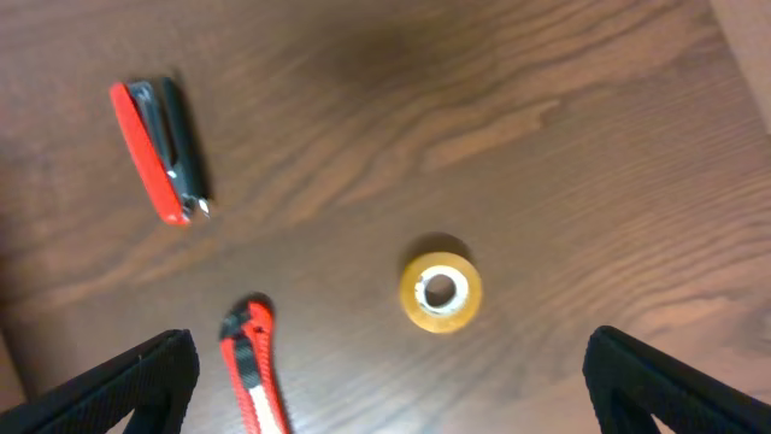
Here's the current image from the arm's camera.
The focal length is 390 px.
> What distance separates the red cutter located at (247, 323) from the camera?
10.5 inches
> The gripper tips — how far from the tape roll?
7.1 inches
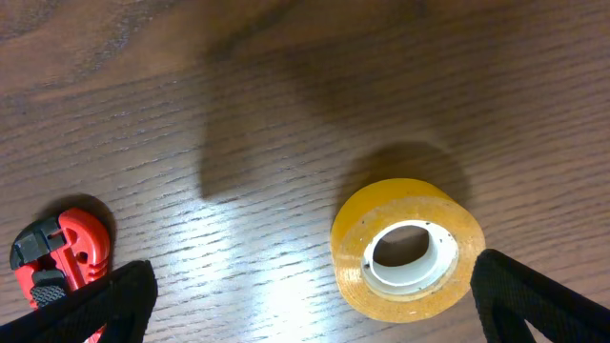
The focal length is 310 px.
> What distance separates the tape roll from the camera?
4.8 inches
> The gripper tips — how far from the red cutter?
3.8 inches
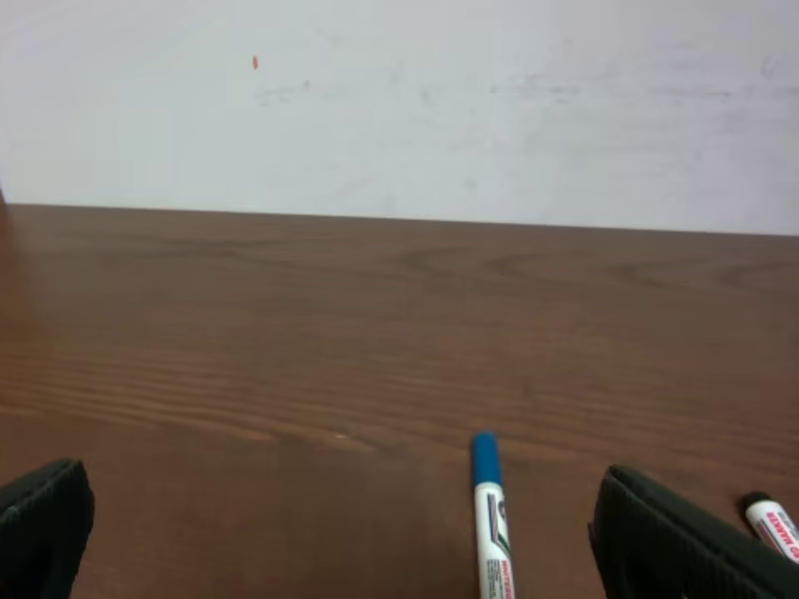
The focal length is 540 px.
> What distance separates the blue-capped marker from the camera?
9.8 inches
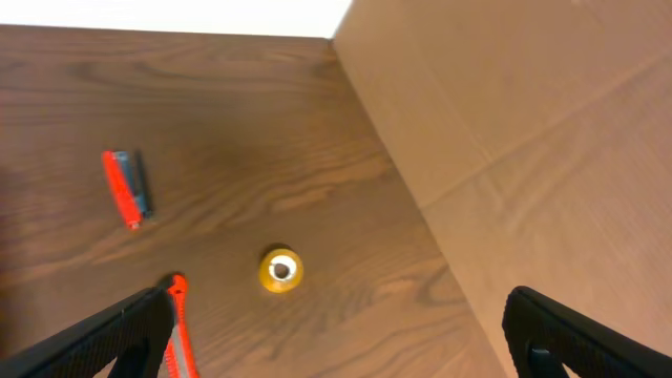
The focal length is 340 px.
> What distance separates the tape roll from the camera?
18.3 inches
